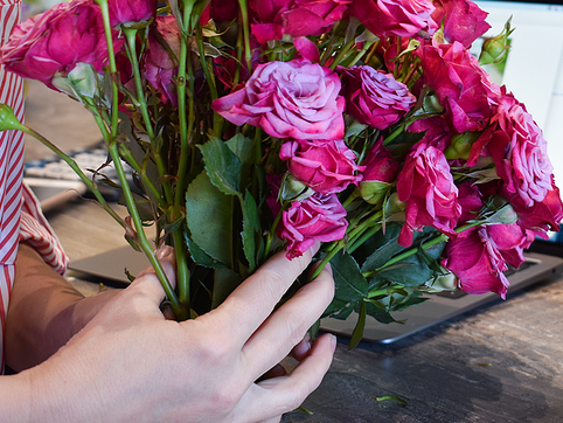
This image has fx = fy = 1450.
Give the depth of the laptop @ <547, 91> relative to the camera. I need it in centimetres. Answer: Approx. 106.8 centimetres
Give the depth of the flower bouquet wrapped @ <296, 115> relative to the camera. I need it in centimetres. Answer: Approx. 69.6 centimetres
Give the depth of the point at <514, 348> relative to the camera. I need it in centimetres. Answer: Approx. 89.9 centimetres
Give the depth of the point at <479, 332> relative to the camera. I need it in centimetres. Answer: Approx. 92.5 centimetres
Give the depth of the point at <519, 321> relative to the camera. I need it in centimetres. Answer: Approx. 94.0 centimetres
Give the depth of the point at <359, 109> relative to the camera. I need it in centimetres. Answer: Approx. 73.4 centimetres
